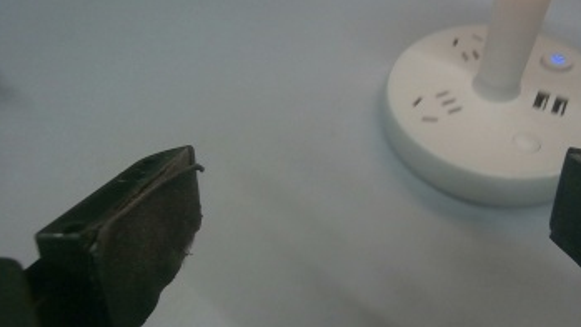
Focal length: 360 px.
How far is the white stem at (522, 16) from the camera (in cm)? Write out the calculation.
True span ~ 2.2 cm
Edges: (493, 5), (541, 24)
Span in pixels = sqrt((541 - 493)**2 + (24 - 5)**2) = 52 px
Depth = focal length * true span / span in pixels = 360 * 2.2 / 52 = 15.2 cm
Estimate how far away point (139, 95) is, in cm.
26.0
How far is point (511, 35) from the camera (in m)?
0.16
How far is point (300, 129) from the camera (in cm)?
22.6
